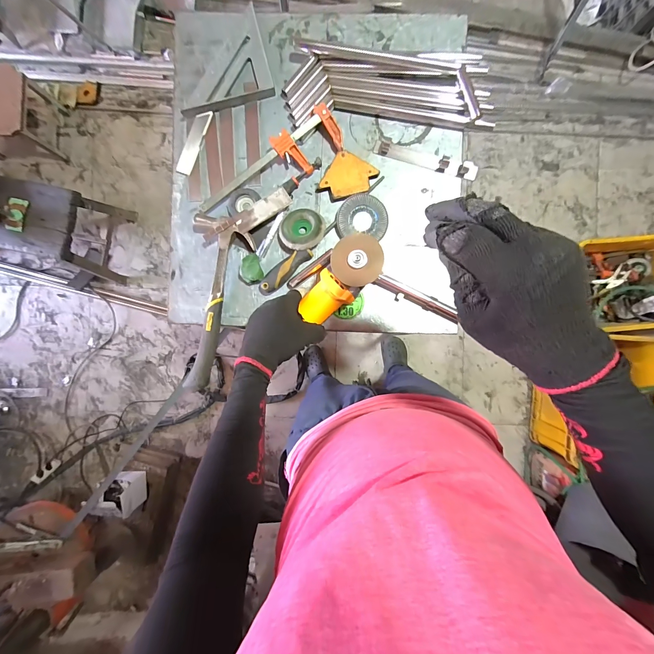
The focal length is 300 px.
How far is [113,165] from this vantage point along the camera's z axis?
1.532m

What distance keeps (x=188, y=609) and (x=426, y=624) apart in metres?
0.244

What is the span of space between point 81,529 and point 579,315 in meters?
1.397

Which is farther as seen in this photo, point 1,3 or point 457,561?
point 1,3

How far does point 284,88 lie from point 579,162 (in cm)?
161.2

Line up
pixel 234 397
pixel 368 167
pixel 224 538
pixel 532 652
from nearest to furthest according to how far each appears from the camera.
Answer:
1. pixel 532 652
2. pixel 224 538
3. pixel 234 397
4. pixel 368 167

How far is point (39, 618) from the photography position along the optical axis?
1020mm

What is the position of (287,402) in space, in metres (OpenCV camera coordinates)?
(-0.192, 0.367, 1.440)

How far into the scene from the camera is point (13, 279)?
1526 mm

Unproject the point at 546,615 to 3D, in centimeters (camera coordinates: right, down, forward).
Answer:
(12.7, 16.7, 17.2)

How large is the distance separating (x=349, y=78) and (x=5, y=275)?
76.09 inches

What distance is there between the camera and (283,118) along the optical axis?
1.856ft

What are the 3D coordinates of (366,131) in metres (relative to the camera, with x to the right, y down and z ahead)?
(0.074, -0.372, 0.564)

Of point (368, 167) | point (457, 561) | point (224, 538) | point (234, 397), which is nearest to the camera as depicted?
point (457, 561)

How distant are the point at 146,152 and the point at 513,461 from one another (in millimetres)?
2421

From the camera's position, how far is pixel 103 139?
1.535m

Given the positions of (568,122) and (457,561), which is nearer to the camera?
(457,561)

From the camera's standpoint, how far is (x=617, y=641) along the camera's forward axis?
16.2cm

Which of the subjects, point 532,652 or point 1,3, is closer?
point 532,652

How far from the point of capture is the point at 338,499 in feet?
1.002

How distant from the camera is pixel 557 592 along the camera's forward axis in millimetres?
186

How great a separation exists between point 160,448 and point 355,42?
5.625ft

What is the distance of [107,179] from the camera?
1.533 meters
